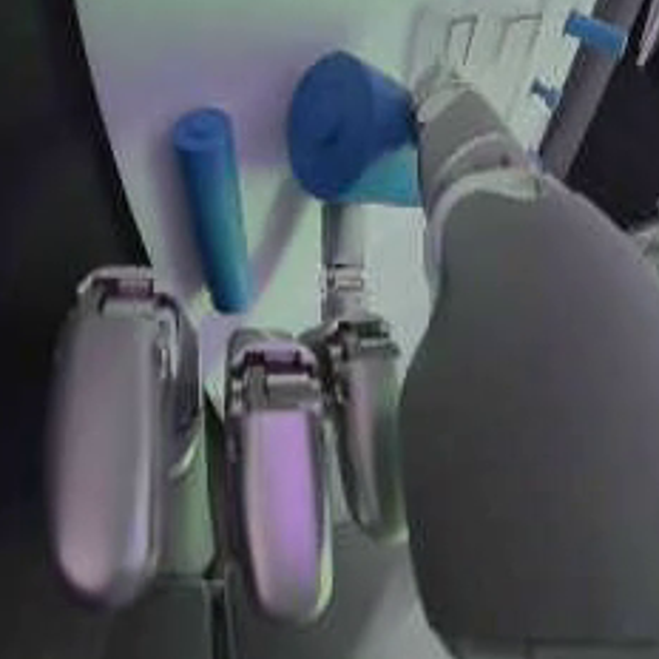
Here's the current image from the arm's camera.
From the camera's point of view, which is nearer: the blue cylindrical peg @ 214,205 or the spot at pixel 282,302? -> The blue cylindrical peg @ 214,205
how far past the spot at pixel 308,15 is the spot at pixel 262,177, depth-wise
I need it in centimeters. -> 2.6 cm
Which one's nearer, the spot at pixel 257,149 or the spot at pixel 205,32? -> The spot at pixel 205,32
Can you see whether the spot at pixel 342,38 or the spot at pixel 214,55 is farther from the camera? -> The spot at pixel 342,38
Give the 3D distance separating the blue cylindrical peg @ 214,205 and the spot at pixel 214,55. I need it in centimeters. -> 2.9 cm
